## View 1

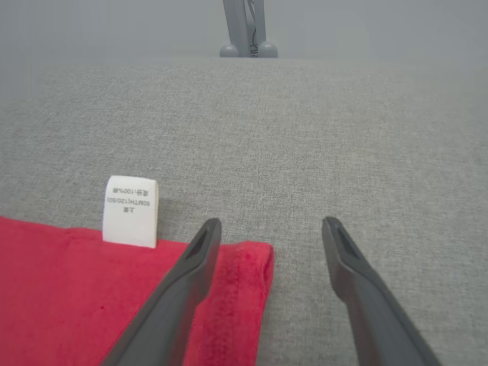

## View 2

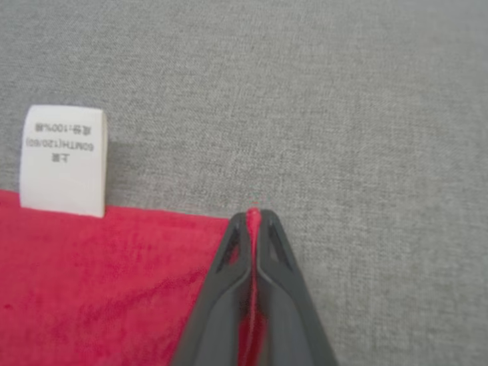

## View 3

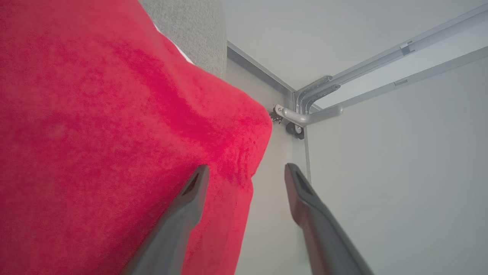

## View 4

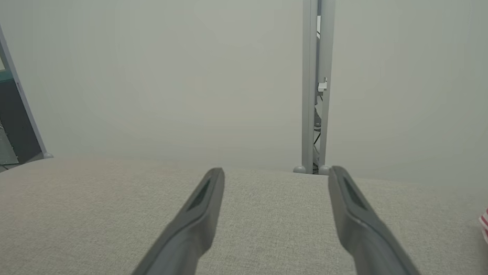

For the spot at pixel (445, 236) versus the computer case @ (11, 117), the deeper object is the computer case @ (11, 117).
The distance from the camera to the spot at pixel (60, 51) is 864 millimetres.
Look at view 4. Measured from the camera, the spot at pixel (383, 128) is 649 millimetres away.
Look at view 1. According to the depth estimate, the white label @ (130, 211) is 121 millimetres from the camera.
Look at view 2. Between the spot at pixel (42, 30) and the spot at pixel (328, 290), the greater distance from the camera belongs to the spot at pixel (42, 30).
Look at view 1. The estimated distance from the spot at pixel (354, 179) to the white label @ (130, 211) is 115 millimetres.
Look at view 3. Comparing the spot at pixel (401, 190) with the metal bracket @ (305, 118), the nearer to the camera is the spot at pixel (401, 190).
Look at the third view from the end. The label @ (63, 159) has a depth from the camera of 96 millimetres.
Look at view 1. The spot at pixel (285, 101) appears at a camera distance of 187 millimetres.
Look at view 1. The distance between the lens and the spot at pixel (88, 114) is 209 millimetres.
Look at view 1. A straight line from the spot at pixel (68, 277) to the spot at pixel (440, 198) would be 184 millimetres long.
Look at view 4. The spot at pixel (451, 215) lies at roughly 299 millimetres from the camera.
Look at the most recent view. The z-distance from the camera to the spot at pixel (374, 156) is 679 millimetres.
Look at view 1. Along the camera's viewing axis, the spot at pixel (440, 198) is 118 millimetres out.
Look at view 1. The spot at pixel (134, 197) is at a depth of 120 millimetres.
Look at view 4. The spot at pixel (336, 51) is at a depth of 636 millimetres.
